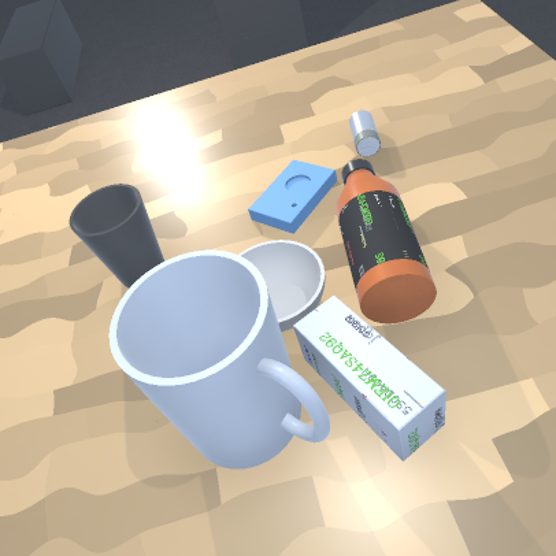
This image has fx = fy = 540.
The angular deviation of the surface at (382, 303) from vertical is 0°.
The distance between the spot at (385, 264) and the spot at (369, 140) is 20.7 centimetres.
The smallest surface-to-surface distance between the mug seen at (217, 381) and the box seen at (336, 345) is 1.5 centimetres.
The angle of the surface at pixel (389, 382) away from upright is 90°.
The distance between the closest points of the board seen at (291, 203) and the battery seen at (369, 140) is 3.8 centimetres.
